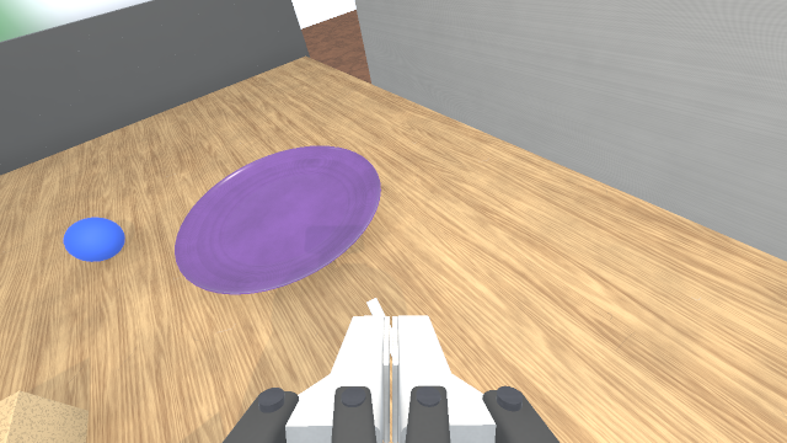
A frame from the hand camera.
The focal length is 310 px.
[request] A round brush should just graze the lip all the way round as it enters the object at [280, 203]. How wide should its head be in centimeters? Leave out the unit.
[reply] 26
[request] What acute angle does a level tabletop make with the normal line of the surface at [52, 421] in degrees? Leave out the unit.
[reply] 0
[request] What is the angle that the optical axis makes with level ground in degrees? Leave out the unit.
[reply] 45
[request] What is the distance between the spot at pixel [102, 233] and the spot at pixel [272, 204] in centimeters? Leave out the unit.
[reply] 20
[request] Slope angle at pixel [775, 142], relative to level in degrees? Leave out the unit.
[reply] 90
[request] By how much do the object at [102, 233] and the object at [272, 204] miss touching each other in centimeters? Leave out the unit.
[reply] 8
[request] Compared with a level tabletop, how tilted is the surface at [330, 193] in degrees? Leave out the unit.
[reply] 0
